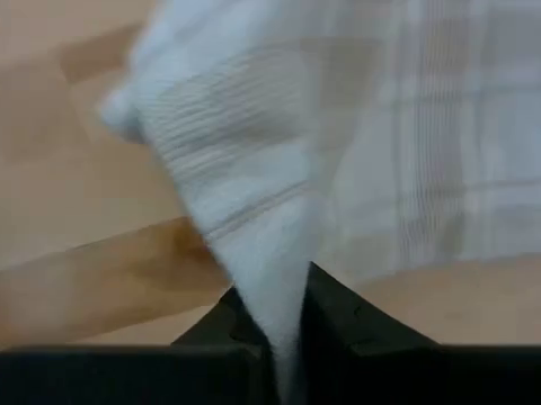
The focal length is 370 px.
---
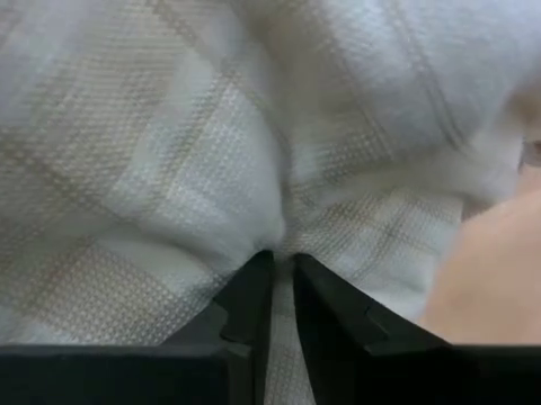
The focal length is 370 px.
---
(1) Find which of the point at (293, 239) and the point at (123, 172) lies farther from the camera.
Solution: My answer is the point at (293, 239).
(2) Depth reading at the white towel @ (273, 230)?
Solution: Close to 11.3 centimetres.
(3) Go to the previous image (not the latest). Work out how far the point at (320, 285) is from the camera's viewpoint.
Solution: Somewhere near 8.3 centimetres.
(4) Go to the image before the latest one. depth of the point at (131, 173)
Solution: About 17.1 centimetres.
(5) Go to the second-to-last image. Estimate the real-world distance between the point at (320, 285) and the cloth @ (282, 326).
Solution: Around 1.4 centimetres, point to point.
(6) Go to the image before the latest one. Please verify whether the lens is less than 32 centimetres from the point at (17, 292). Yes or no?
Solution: Yes
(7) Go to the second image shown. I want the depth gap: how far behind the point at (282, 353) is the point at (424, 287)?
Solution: The gap is 2.2 centimetres.
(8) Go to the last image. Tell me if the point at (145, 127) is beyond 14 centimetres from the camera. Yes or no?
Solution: No
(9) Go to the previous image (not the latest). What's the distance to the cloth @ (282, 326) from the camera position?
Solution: The depth is 7.6 centimetres.
